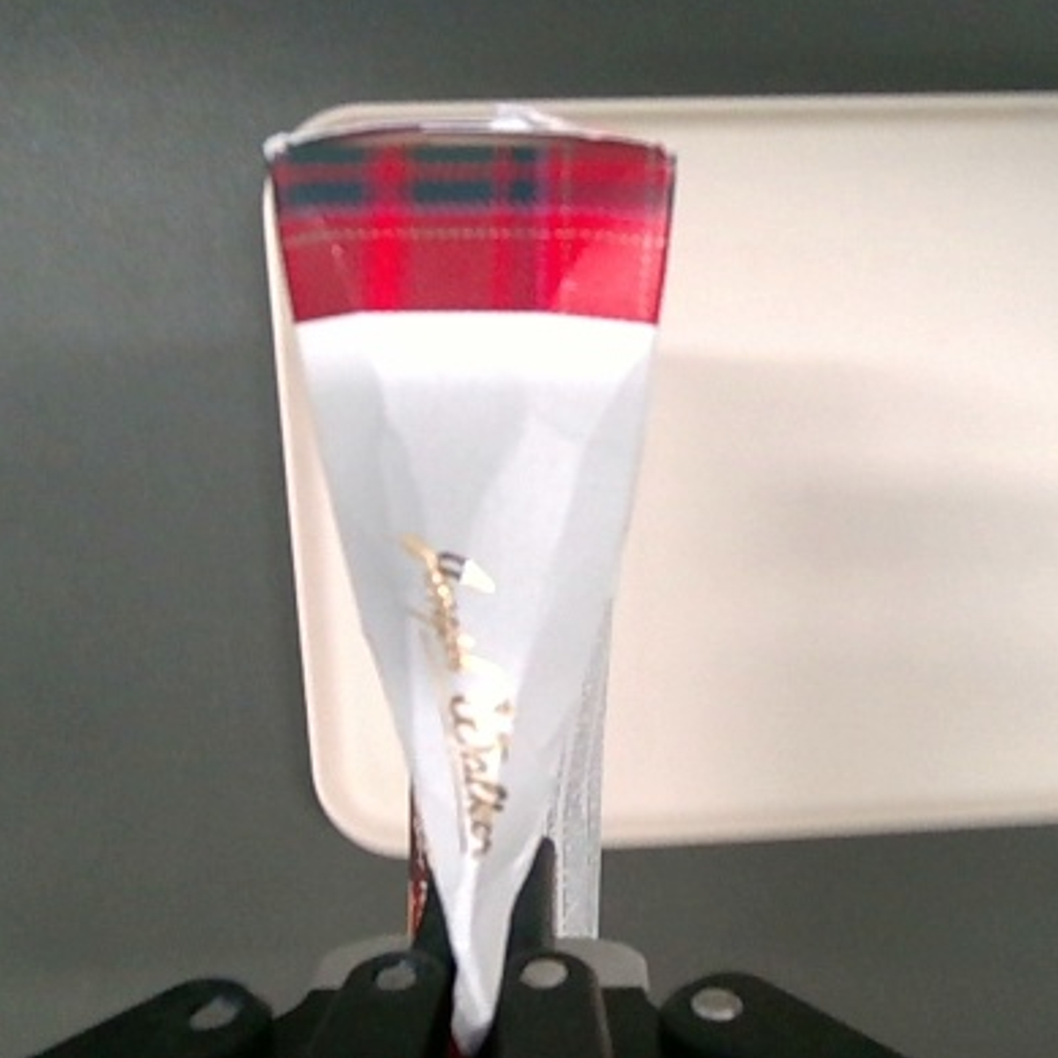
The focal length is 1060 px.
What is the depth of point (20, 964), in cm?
41.2
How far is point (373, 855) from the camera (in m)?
0.411
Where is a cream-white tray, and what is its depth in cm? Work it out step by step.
Pixel: (977, 531)
Endpoints: (947, 98), (958, 824)
Apparent span = √((958 − 947)² + (824 − 98)²) = 726 px
True span ≈ 27.3 cm
Depth = focal length × true span / apparent span = 1060 × 27.3 / 726 = 39.9 cm
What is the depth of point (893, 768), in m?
0.413
